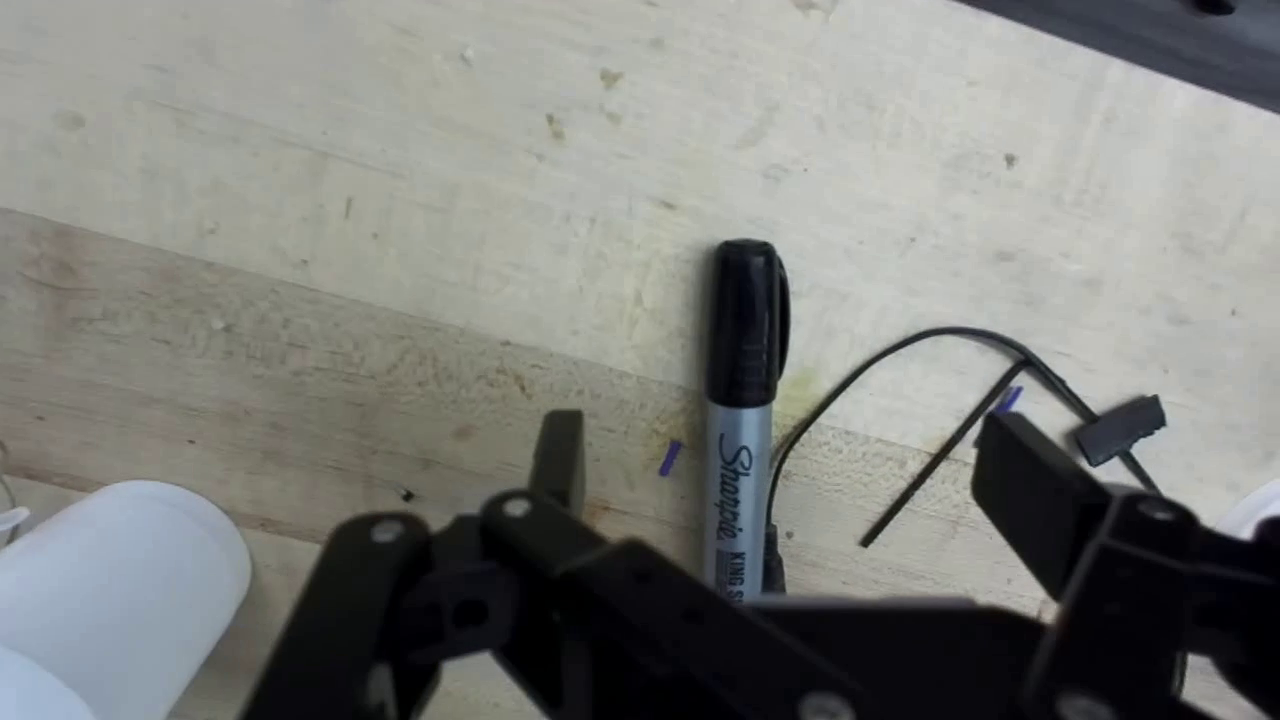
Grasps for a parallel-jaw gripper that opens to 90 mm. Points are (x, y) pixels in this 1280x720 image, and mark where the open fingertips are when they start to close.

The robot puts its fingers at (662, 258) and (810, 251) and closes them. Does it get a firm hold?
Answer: No

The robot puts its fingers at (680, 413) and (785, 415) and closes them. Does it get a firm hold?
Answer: Yes

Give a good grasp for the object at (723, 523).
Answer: [[669, 427], [796, 422]]

